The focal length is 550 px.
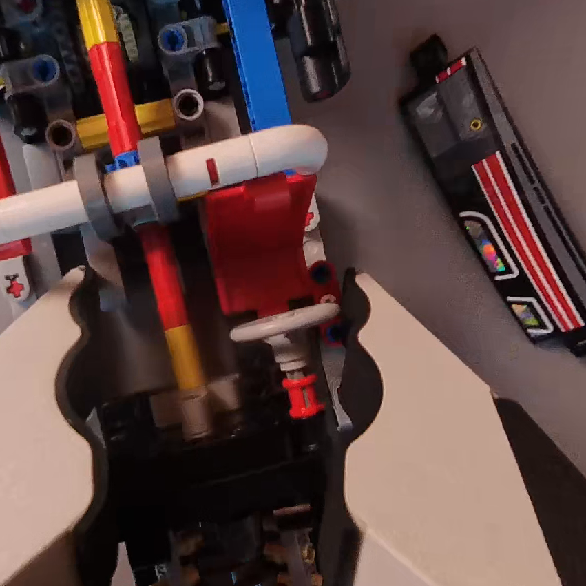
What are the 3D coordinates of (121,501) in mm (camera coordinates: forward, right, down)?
(113, -37, 45)

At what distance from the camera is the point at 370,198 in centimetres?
17.3

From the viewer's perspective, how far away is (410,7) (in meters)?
0.176

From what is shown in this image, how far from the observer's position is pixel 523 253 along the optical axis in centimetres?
16.5

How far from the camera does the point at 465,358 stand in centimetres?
17.6

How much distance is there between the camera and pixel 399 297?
0.174 m

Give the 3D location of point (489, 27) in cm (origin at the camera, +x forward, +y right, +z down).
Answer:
(17.9, 5.7, -7.8)

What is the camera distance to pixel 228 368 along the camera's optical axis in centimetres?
13.6

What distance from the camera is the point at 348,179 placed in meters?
0.172

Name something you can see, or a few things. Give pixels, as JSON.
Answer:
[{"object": "lego car", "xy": [133, 107]}]

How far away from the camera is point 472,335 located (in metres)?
0.177
